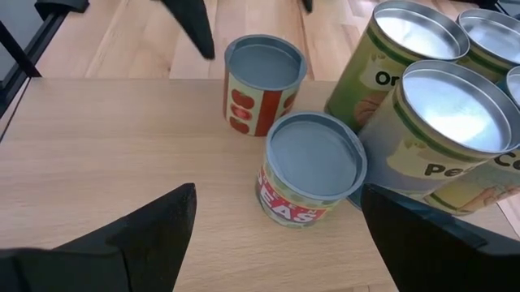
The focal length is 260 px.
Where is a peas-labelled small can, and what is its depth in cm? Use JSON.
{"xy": [313, 172], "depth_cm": 16.0}
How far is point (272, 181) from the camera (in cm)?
16.0
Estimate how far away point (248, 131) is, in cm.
22.9
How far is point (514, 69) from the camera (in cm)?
16.6
